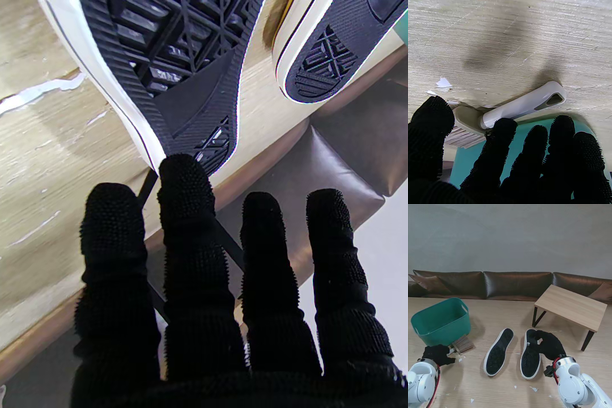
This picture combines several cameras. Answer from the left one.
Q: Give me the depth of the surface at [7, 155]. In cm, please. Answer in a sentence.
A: Along the camera's viewing axis, the surface at [7, 155] is 19.1 cm out.
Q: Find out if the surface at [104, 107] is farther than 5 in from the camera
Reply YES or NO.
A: YES
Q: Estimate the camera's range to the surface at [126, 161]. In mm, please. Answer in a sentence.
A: The surface at [126, 161] sits 277 mm from the camera.
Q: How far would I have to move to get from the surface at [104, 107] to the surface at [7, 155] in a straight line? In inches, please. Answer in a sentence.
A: The surface at [7, 155] lies at a distance from the surface at [104, 107] of about 2.3 in.
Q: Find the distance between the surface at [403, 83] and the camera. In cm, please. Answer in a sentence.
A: The z-distance from the camera to the surface at [403, 83] is 57.5 cm.
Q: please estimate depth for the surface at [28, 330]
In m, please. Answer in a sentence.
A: In this image, the depth of the surface at [28, 330] is roughly 0.480 m.
